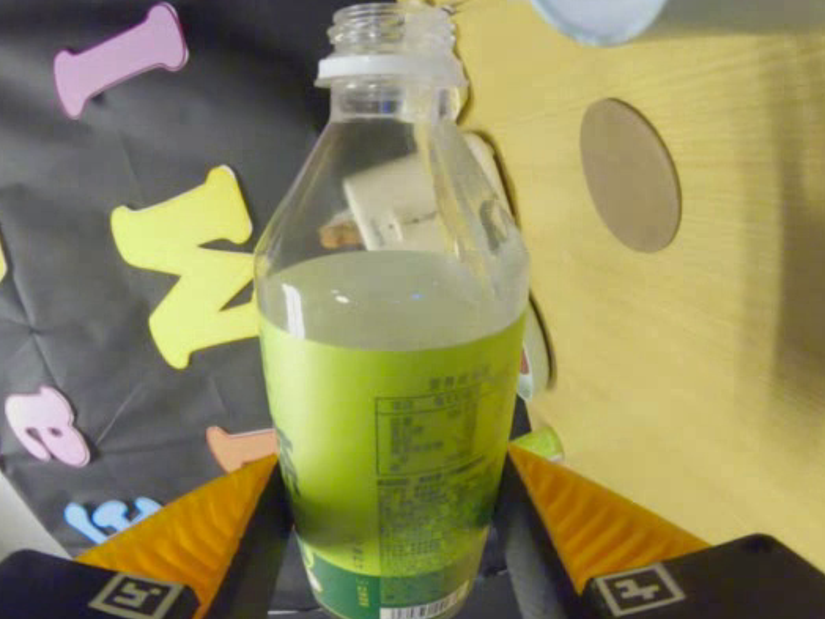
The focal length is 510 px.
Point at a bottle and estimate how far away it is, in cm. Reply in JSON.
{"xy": [391, 255], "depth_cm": 9.5}
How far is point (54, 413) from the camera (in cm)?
84.6
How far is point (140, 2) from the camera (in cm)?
71.5
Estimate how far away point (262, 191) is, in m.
0.779
